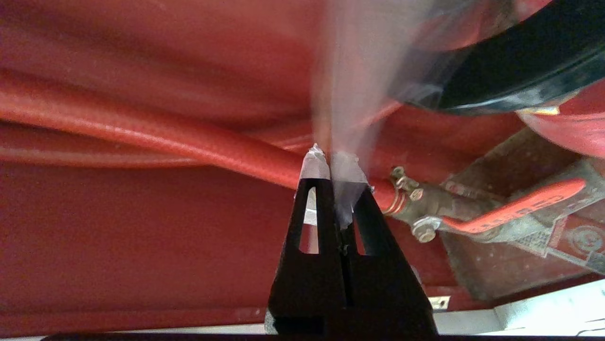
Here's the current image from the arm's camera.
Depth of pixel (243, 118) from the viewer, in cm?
23.7 cm
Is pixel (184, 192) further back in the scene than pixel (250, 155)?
yes
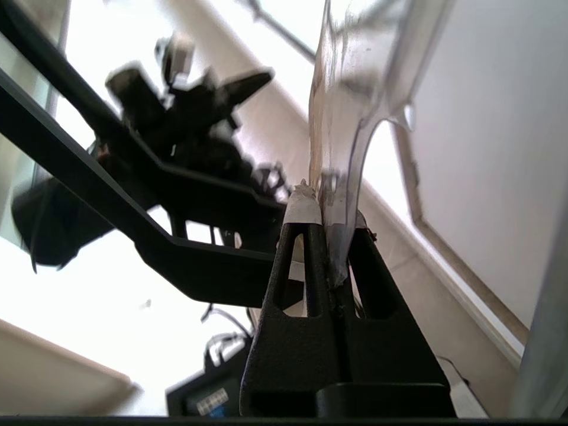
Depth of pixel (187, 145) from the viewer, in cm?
56.0 cm
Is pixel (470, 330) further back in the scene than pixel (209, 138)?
yes
